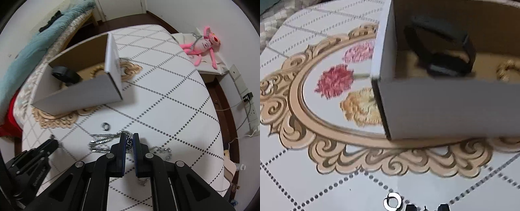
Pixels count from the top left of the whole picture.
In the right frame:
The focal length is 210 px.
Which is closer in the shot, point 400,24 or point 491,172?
point 491,172

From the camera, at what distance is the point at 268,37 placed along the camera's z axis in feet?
1.184

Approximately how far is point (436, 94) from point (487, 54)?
5.58 inches

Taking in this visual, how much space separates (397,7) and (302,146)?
157 mm

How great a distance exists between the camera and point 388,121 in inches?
5.68

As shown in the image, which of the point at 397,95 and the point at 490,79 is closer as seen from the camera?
the point at 397,95

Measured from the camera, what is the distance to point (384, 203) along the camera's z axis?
0.137 m

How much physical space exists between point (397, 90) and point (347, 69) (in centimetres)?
12.6

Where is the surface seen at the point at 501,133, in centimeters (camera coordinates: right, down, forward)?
(9.3, 2.0, 15.2)

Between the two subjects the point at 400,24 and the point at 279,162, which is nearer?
the point at 279,162

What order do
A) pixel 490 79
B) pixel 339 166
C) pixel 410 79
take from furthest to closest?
pixel 490 79 → pixel 339 166 → pixel 410 79

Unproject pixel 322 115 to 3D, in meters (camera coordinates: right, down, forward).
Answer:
(-0.066, 0.007, 0.194)

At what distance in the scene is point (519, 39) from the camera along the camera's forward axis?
19.9cm

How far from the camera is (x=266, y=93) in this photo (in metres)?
0.231

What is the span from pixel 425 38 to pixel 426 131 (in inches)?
4.44

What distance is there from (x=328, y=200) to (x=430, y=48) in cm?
18.5

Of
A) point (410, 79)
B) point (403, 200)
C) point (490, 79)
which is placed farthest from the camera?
point (490, 79)

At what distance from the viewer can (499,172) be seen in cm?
13.9

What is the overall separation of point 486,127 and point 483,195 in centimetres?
5.3

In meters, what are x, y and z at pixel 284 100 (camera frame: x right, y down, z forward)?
(-0.121, -0.012, 0.215)

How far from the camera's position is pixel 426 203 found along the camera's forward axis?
0.133 m

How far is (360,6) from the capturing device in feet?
1.074

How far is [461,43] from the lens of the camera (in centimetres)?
16.7
